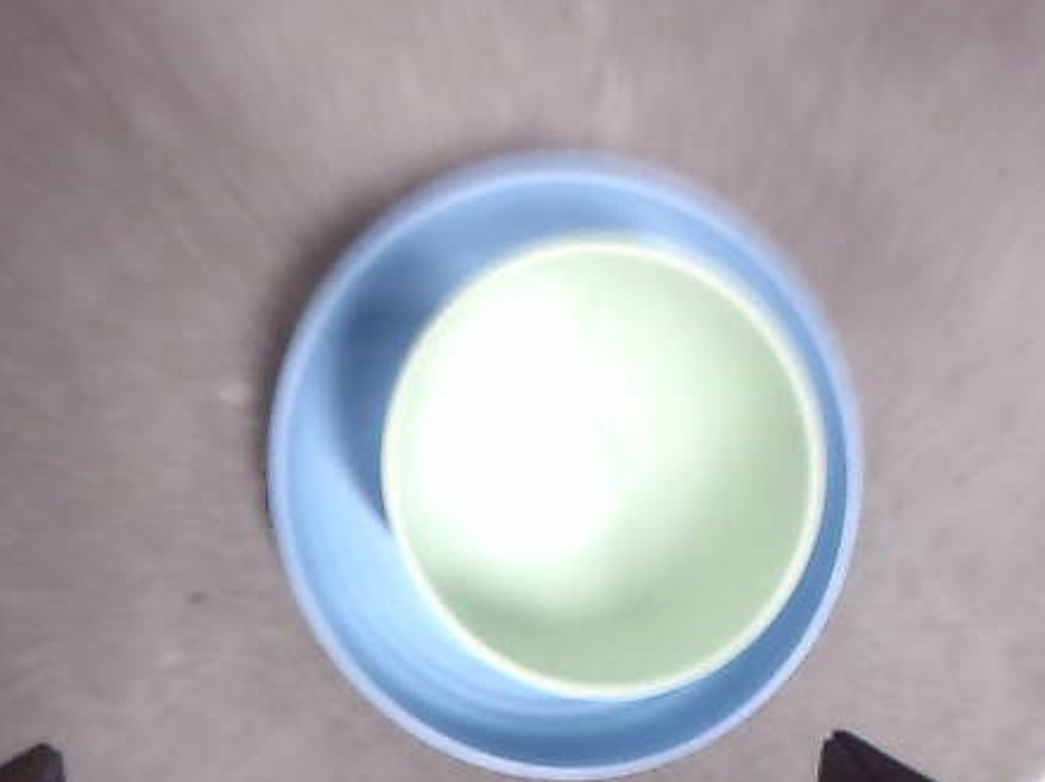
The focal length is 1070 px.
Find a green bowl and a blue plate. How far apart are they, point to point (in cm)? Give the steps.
Green bowl: at (605, 437), depth ≈ 37.4 cm
Blue plate: at (463, 223), depth ≈ 36.0 cm
Gap across the image ≈ 8.6 cm
Depth gap = 37.4 - 36.0 = 1.4 cm
Total distance = √(gap across the image² + depth gap²) = √(8.6² + 1.4²) = 8.7 cm
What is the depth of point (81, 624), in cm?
35.0
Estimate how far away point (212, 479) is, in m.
0.359
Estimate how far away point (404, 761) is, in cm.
36.9
